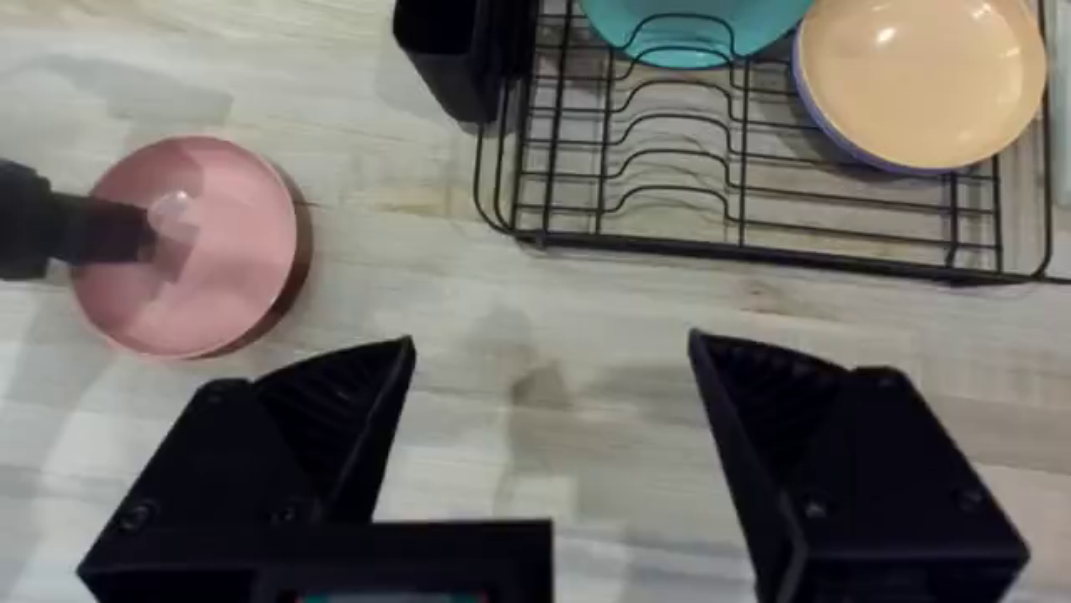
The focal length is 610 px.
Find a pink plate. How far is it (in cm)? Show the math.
Position in the image: (176, 307)
Edge pixels: (162, 358), (215, 140)
Size in the image = sqrt((215 - 162)^2 + (358 - 140)^2) = 224 px
True size ≈ 17.4 cm
Distance from the camera = focal length * true size / size in the image = 610 * 17.4 / 224 = 47.4 cm
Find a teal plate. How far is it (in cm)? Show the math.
Position in the image: (671, 41)
Edge pixels: (599, 34), (784, 34)
Size in the image = 784 - 599 = 185 px
True size ≈ 14.0 cm
Distance from the camera = focal length * true size / size in the image = 610 * 14.0 / 185 = 46.2 cm
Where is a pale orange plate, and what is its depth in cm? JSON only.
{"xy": [921, 69], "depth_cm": 46.9}
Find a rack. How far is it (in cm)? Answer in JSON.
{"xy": [648, 159], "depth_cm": 49.4}
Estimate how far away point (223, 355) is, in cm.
47.4
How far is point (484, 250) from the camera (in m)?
0.48
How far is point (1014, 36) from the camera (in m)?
0.45
